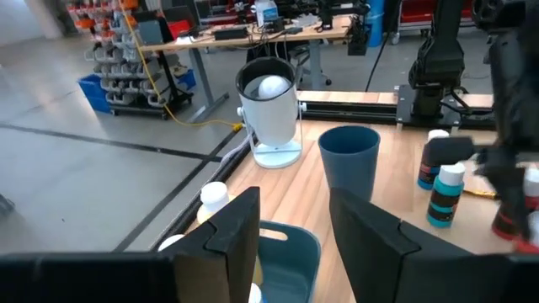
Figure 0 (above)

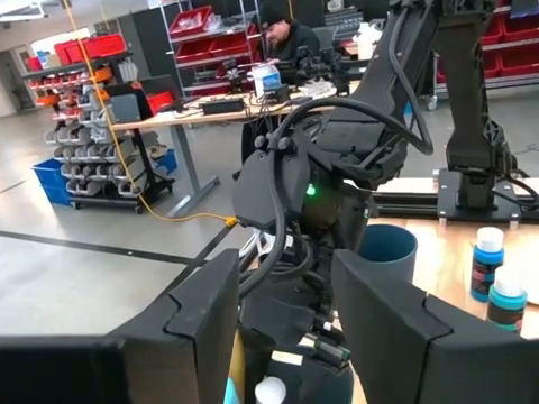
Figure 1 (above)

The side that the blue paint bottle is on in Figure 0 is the right.
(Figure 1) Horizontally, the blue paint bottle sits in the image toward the right.
